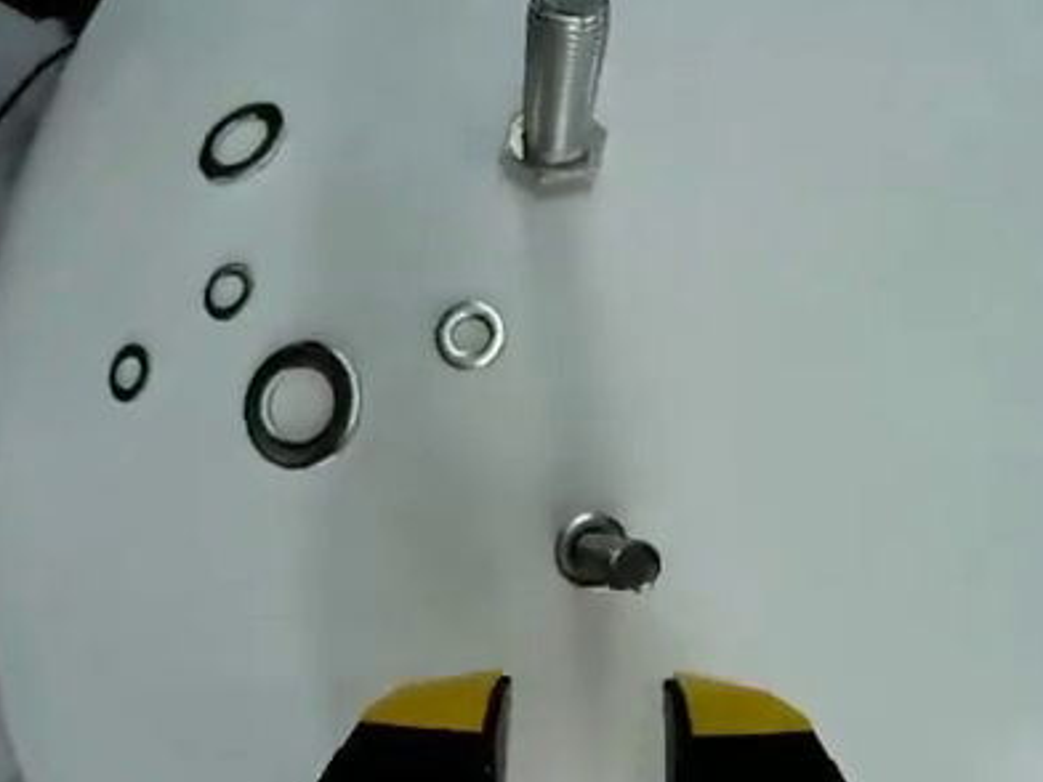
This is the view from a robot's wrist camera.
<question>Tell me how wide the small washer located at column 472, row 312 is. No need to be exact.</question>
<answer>Approx. 18 millimetres.</answer>
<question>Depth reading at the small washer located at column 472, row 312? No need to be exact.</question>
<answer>Approx. 151 millimetres.</answer>
